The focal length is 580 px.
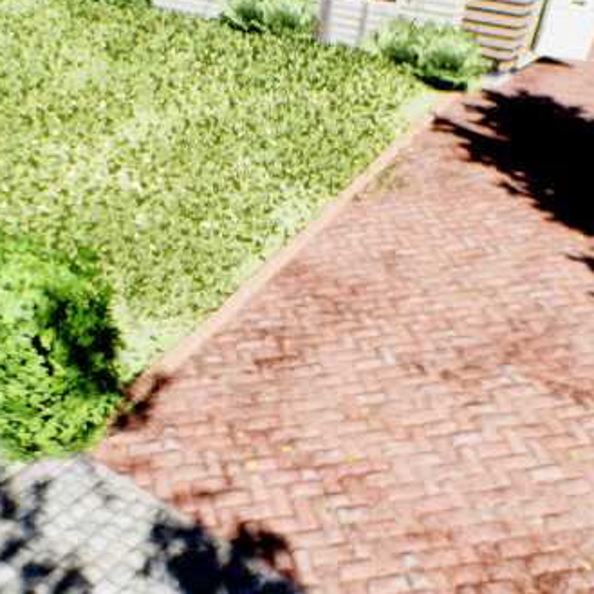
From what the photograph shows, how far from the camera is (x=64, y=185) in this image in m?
9.11

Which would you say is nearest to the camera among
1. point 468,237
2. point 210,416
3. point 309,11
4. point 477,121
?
point 210,416

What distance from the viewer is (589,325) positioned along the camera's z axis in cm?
682

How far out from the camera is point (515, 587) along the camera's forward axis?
4.25 metres

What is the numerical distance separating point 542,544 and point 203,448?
3059mm

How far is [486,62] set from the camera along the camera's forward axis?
42.7 feet

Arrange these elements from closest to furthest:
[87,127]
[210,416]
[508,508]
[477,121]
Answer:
[508,508] → [210,416] → [87,127] → [477,121]

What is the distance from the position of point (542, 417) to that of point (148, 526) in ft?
12.8

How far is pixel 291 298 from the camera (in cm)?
710

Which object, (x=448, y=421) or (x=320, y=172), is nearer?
(x=448, y=421)

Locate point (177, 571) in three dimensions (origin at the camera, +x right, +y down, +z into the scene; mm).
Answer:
(-926, 2134, 4170)

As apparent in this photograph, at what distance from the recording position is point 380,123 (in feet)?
36.0

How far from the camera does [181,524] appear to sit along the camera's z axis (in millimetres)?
4561

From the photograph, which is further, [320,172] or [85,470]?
[320,172]

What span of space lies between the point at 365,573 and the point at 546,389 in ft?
9.54

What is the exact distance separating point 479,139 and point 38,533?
9.53m

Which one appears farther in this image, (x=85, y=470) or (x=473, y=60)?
(x=473, y=60)

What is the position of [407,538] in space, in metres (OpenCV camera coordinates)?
(0.92, 2.02, 4.56)

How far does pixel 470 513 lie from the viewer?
4769 millimetres

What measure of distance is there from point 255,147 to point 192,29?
192 inches

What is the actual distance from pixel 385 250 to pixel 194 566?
16.4ft

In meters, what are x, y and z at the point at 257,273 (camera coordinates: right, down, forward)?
(-0.50, -0.24, 7.39)

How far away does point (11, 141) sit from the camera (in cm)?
1020
